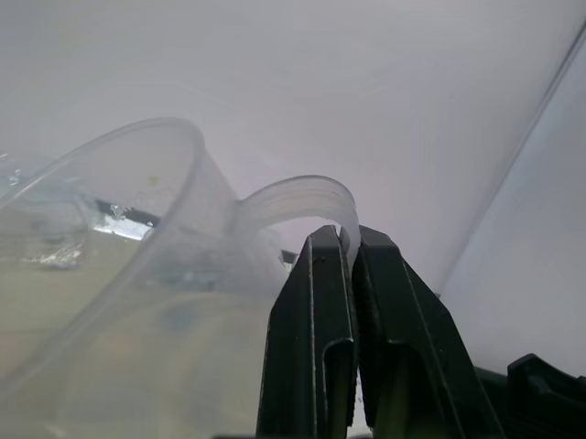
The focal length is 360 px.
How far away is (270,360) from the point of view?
0.06m

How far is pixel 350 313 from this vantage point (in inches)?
2.46

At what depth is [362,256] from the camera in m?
0.08

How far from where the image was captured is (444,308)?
68 mm

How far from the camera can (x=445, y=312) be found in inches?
2.65

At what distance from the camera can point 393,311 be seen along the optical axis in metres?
0.06

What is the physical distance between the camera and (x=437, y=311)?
6.6 centimetres

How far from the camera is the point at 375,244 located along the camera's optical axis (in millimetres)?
80

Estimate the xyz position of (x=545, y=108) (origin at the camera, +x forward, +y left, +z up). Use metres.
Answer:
(0.608, -0.436, 0.188)

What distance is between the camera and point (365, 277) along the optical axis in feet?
0.23
